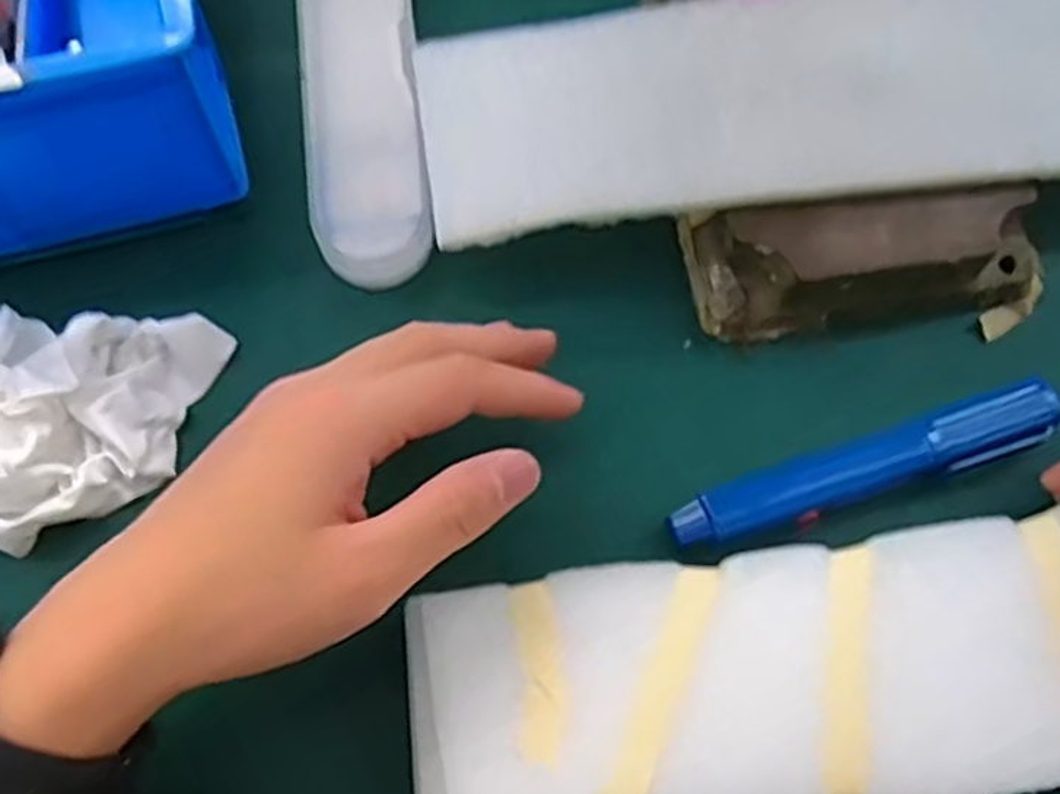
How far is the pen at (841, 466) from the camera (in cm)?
33.2
